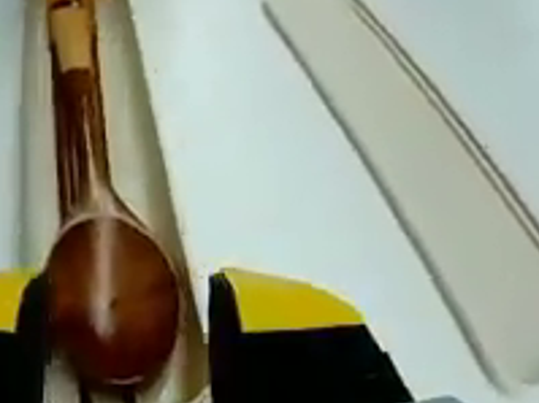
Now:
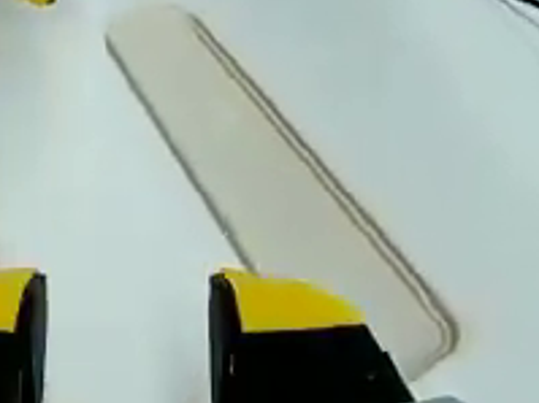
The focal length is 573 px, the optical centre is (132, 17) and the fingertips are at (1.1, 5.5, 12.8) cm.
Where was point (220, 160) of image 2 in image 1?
[384, 135]
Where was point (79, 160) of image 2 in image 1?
[250, 127]
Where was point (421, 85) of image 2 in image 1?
out of view
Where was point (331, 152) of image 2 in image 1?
[484, 134]
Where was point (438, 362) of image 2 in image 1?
out of view
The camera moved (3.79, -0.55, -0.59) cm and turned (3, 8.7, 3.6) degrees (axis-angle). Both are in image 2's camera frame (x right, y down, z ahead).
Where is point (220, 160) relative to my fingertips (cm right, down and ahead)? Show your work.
Match in image 1: (384, 135)
Lens distortion: too large to triangulate
Depth: about 24.1 cm
Right of the camera: about 3.8 cm
Down from the camera: about 6.2 cm
From the fingertips = (right, down, depth) - fingertips = (3.8, 6.2, 24.1) - (1.1, 5.5, 12.8) = (2.7, 0.7, 11.3) cm
Is that point where the fingertips would close? no
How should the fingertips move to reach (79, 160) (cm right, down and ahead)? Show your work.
Match in image 1: (250, 127)
Lens distortion: small
Corrected for the turn = (250, 127) rotated by (-3, -8.7, -3.6) degrees = (170, 151)
Parallax in x = 170 - 79 = 91 px
Pixels from centre = 170 - 132 = 38 px
Depth = (focal length * move right - pixels from centre * move ahead) / parallax = (573 * 3.79 - 38 * (-0.59)) / 91 = (2171.67 - (-22.42)) / 91 = 2194.09 / 91 = 24.1 cm
Right of the camera: about -2.3 cm
Down from the camera: about 6.2 cm
From the fingertips = (right, down, depth) - fingertips = (-2.3, 6.2, 24.1) - (1.1, 5.5, 12.8) = (-3.4, 0.7, 11.3) cm
Is that point where the fingertips would close? no
